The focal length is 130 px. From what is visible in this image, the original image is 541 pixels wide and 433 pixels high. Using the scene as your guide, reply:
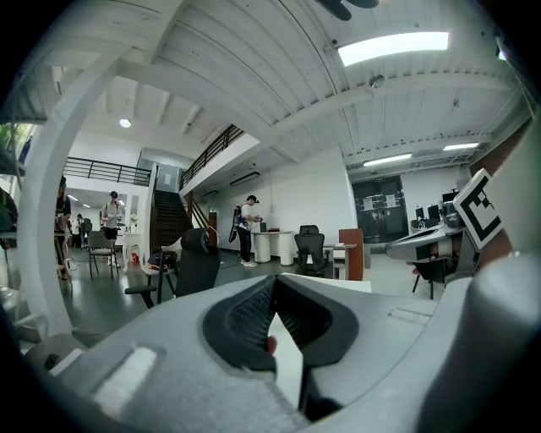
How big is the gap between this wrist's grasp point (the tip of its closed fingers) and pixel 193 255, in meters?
0.969

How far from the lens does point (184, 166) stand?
20.615 ft

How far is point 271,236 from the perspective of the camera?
3.340 meters

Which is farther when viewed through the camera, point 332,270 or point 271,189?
point 271,189

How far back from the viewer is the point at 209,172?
3.286 metres

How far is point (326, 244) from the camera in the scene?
249.4 centimetres

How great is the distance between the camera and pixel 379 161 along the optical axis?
2258 mm

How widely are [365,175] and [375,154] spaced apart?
47.66 inches

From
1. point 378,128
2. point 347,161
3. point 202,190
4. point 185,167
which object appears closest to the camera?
point 378,128

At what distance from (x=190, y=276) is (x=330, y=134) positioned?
3.048 m

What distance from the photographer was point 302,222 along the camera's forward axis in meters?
2.937

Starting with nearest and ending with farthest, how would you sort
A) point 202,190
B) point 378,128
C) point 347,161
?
point 378,128 < point 347,161 < point 202,190

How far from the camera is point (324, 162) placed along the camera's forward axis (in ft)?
8.828

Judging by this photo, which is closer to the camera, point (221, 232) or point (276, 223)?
point (276, 223)

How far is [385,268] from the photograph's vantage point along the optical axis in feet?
7.234

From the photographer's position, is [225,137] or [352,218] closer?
[352,218]

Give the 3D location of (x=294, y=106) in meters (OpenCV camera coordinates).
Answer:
(0.335, -1.627, 1.583)

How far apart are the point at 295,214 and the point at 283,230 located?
519 mm

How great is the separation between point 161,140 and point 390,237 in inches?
411.94

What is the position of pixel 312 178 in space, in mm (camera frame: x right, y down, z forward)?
(929, -811, 2849)

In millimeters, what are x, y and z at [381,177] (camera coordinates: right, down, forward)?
(3760, -1257, 3526)

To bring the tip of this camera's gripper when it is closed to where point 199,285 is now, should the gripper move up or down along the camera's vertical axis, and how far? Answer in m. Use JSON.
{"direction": "down", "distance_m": 0.416}

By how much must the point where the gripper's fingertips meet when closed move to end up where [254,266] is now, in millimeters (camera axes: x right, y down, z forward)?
(-399, 1137, 2605)

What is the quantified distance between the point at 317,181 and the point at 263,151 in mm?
1421

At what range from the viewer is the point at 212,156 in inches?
140.91

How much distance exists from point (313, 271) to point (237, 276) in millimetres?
1384

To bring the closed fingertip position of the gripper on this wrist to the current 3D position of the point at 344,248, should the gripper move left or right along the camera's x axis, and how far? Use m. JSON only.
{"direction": "right", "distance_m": 1.205}
